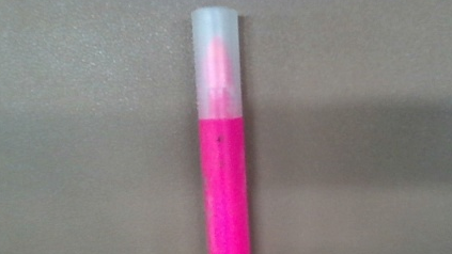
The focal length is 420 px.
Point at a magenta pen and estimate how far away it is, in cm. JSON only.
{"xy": [214, 24], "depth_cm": 13.6}
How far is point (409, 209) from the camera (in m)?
0.153
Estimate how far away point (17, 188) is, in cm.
16.0
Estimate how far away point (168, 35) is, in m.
0.146
